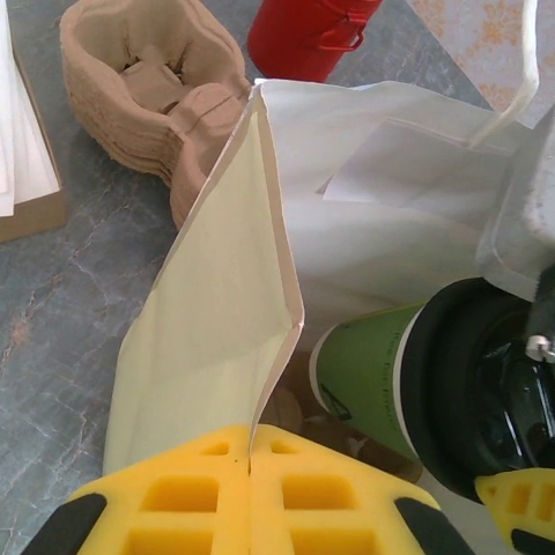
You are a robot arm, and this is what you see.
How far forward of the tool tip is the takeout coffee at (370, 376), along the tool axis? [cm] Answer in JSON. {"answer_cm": 9.3}
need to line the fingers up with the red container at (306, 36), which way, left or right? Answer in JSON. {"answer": "right"}
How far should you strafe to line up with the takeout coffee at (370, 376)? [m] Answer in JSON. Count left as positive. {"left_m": -0.054}
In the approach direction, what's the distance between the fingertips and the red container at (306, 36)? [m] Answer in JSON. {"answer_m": 0.370}
